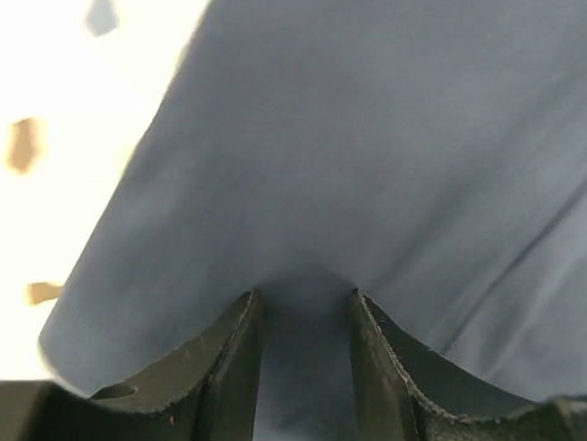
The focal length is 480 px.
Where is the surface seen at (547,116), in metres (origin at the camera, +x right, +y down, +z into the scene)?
(0.071, -0.029, 0.133)

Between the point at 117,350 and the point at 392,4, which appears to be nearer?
the point at 392,4

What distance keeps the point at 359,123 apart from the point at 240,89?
35 mm

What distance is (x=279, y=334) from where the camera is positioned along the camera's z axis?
155mm

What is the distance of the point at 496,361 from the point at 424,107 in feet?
0.279

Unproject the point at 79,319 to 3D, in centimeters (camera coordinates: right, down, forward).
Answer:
(-7.1, 3.3, 15.9)

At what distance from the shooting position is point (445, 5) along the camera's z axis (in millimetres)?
128

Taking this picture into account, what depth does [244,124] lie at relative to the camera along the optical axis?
14.0cm

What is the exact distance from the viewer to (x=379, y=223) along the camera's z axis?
14.4cm

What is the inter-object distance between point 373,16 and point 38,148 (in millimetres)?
104

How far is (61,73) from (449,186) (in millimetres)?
117

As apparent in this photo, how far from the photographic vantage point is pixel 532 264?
0.144 m

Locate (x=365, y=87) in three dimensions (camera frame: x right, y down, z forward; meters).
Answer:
(0.020, -0.037, 0.136)

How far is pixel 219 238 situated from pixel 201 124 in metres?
0.034

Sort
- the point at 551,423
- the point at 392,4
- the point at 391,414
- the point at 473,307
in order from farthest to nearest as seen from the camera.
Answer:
the point at 473,307
the point at 392,4
the point at 391,414
the point at 551,423

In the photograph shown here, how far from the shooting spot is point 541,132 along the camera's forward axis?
0.134 m

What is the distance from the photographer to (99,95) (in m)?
0.141

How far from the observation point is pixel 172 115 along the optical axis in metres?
0.140

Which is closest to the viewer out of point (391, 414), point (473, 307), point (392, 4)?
point (391, 414)

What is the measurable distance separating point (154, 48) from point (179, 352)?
86mm

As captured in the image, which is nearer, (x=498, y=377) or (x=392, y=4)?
(x=392, y=4)

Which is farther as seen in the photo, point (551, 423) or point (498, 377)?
point (498, 377)

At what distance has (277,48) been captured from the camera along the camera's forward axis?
133 millimetres
